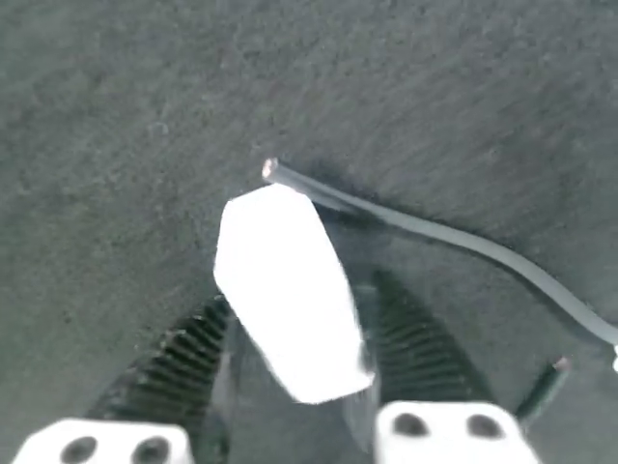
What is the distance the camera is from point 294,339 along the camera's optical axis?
0.342 feet

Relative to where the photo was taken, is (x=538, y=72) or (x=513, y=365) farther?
(x=513, y=365)

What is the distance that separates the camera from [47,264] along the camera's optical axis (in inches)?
4.44

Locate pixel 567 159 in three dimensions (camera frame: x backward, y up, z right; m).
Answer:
(-0.114, 0.017, 0.068)

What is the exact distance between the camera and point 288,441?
0.479 feet

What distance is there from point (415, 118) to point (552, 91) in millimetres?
34

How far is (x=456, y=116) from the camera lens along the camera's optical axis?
107 mm

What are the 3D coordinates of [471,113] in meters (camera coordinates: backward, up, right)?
(-0.107, 0.027, 0.041)

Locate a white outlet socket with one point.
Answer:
(282, 272)

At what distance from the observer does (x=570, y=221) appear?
0.121m

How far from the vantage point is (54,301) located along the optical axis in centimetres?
11.7

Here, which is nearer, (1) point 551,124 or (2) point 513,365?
(1) point 551,124

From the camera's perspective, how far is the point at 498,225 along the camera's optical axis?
4.72 inches

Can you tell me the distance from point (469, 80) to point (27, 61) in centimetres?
9.8

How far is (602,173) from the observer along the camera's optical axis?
116 millimetres

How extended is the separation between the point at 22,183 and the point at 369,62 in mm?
85
